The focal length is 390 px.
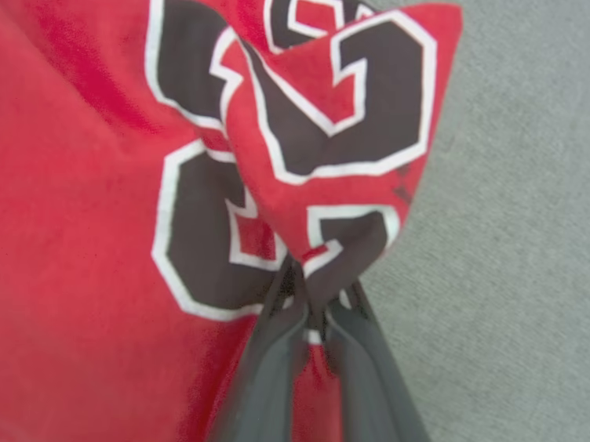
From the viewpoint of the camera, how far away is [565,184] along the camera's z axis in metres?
0.203

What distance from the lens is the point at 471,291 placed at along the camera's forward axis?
17.6 cm

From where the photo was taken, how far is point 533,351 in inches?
7.31

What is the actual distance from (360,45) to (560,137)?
168 mm

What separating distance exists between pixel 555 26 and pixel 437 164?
129 mm

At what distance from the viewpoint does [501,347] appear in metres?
0.180

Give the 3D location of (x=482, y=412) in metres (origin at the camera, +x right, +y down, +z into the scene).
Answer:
(0.089, 0.091, 0.175)

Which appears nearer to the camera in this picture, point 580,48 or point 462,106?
point 462,106

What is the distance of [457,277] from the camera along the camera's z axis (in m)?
0.174

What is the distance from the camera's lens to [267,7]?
116mm

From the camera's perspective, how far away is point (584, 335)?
0.650 ft

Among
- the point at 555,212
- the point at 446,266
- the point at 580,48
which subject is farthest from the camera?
the point at 580,48

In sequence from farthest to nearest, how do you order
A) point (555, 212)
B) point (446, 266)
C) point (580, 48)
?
point (580, 48) → point (555, 212) → point (446, 266)

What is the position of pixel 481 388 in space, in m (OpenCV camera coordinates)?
(0.088, 0.079, 0.175)

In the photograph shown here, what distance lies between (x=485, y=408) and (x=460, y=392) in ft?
0.058

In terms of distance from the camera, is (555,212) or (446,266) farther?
(555,212)

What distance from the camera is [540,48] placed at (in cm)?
21.0

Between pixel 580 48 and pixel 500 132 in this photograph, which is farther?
pixel 580 48

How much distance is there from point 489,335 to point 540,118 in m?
0.119

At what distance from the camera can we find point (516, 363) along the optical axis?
0.597 feet

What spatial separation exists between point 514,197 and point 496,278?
0.043 metres

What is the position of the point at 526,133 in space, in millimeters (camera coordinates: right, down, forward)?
(121, -46, 197)

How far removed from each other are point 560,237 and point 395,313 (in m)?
0.108
